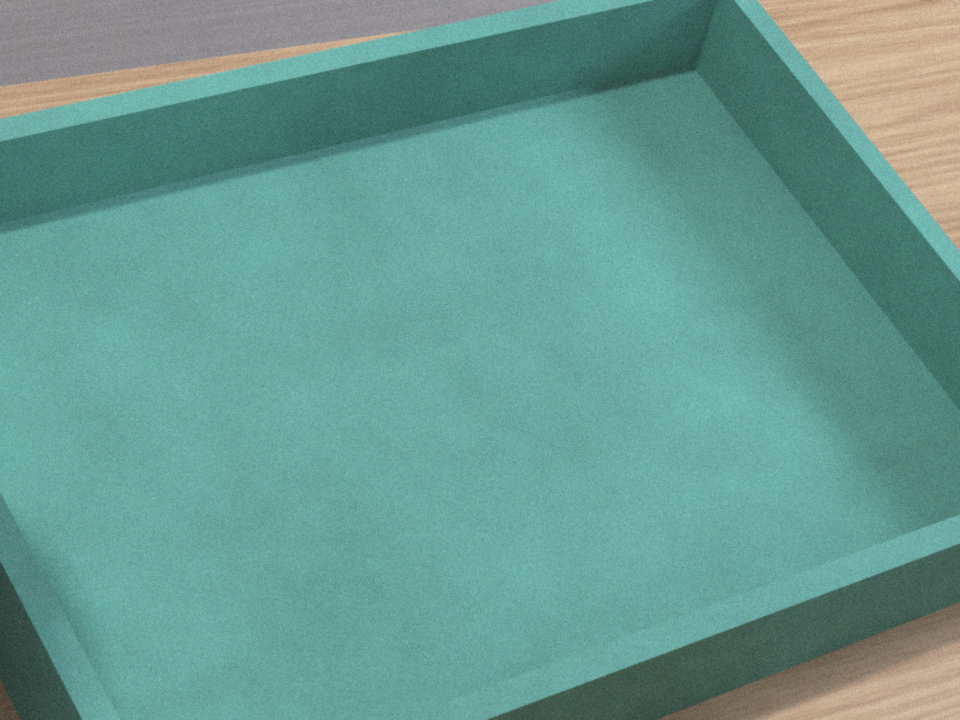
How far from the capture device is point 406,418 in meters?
0.590

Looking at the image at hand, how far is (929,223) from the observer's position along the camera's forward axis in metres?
0.635

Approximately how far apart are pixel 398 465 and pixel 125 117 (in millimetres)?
103

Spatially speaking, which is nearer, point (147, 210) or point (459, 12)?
point (147, 210)

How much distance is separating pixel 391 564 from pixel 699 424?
0.093 m

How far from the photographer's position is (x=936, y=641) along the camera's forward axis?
590 millimetres

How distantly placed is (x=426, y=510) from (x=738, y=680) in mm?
79

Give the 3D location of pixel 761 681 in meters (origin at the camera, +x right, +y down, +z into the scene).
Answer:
(0.063, 0.072, 0.570)

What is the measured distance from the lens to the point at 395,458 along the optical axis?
1.907 ft

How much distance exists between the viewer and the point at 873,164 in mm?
644

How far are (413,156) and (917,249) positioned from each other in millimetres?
129

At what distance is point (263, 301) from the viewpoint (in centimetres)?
60.2

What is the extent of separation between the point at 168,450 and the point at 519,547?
82 mm

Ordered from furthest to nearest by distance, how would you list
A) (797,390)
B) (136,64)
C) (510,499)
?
1. (136,64)
2. (797,390)
3. (510,499)

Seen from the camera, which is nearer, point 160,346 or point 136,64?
point 160,346

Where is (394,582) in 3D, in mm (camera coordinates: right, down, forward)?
(-19, 49, 559)

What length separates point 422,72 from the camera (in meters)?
0.637

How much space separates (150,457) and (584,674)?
0.113 metres

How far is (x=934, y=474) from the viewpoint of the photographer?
619mm

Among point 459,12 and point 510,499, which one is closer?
point 510,499

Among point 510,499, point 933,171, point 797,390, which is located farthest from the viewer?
point 933,171

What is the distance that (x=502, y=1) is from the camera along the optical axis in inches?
35.98

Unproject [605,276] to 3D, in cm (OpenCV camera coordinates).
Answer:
(3.1, -2.1, 63.6)
